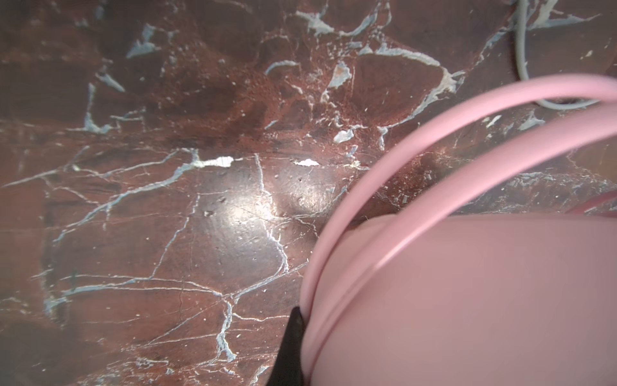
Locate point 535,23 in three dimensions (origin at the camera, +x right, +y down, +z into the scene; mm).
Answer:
(142, -99, 135)

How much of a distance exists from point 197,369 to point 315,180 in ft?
0.650

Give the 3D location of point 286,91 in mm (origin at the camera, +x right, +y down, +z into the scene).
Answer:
(-11, -51, 117)

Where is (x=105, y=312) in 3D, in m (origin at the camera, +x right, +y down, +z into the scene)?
(-0.139, 0.077, 0.148)

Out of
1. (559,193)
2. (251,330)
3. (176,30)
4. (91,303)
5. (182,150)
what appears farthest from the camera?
(559,193)

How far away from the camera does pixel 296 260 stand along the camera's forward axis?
0.170 m

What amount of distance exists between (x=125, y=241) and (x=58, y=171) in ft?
0.151

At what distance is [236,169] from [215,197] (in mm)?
21

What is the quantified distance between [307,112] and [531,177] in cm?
22.0

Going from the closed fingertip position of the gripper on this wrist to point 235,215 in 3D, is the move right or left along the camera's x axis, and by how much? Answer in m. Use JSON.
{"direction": "left", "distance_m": 0.047}

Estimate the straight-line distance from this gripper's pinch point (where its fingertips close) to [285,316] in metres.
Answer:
0.117

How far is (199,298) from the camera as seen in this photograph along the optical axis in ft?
0.535

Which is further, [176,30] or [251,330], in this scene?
[251,330]

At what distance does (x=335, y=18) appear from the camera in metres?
0.108

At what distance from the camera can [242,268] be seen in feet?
0.527

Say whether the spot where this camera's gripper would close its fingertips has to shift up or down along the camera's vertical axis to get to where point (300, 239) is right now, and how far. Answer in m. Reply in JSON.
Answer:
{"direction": "up", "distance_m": 0.018}

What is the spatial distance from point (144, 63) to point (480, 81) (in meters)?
0.193

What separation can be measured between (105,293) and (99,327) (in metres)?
0.032

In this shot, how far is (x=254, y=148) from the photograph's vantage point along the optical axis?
12.6cm

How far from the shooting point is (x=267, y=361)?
8.64 inches

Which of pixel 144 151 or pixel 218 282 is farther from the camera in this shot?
pixel 218 282

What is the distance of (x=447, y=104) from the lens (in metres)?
0.144

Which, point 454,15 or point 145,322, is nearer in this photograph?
point 454,15

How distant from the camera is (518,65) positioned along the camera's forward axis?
143mm

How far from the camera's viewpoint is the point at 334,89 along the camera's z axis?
122mm

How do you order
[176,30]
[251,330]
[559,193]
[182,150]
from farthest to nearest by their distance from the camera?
[559,193], [251,330], [182,150], [176,30]

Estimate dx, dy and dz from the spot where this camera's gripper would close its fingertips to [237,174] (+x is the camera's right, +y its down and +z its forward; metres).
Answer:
(-0.041, -0.061, 0.036)
